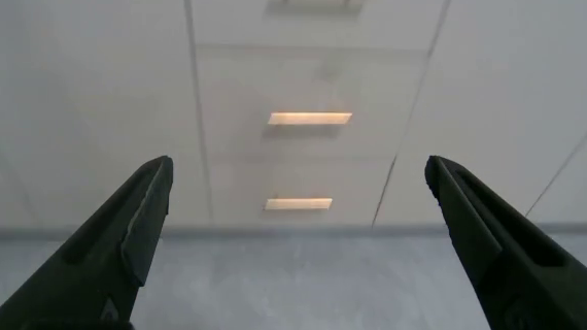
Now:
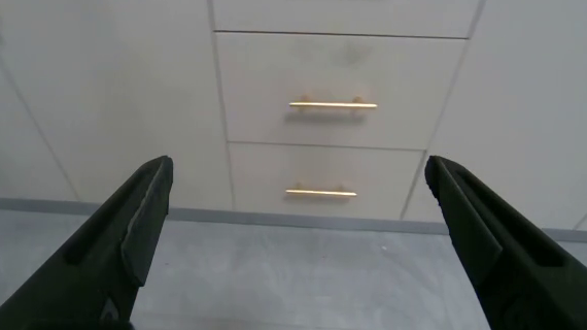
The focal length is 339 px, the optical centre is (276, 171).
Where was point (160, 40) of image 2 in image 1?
[137, 55]
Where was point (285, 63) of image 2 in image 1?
[264, 77]
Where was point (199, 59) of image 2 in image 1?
[178, 73]
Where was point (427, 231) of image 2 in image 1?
[399, 235]
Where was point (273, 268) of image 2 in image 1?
[253, 281]
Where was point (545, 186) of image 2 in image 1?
[499, 186]
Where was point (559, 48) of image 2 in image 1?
[506, 63]
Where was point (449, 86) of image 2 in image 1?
[415, 97]
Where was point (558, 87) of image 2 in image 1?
[506, 97]
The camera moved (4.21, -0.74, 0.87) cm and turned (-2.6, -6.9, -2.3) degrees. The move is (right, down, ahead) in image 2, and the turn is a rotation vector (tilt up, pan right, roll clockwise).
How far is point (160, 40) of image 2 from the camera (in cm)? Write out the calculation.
Same point in image 1: (137, 55)
Lens distortion: small
Corrected for the turn = (137, 55) rotated by (2.6, 6.9, 2.3) degrees = (186, 38)
Disparity in x = 186 - 160 = 26 px
Pixels from centre = 186 - 276 = -90 px
Depth = (focal length * move right - pixels from centre * move ahead) / disparity = (339 * 4.21 - (-90) * 0.87) / 26 = (1427.19 - (-78.3)) / 26 = 1505.49 / 26 = 57.9 cm
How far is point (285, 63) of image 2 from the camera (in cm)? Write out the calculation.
Same point in image 1: (264, 77)
Lens distortion: small
Corrected for the turn = (264, 77) rotated by (2.6, 6.9, 2.3) degrees = (309, 60)
Disparity in x = 309 - 285 = 24 px
Pixels from centre = 309 - 276 = 33 px
Depth = (focal length * move right - pixels from centre * move ahead) / disparity = (339 * 4.21 - 33 * 0.87) / 24 = (1427.19 - 28.71) / 24 = 1398.48 / 24 = 58.3 cm
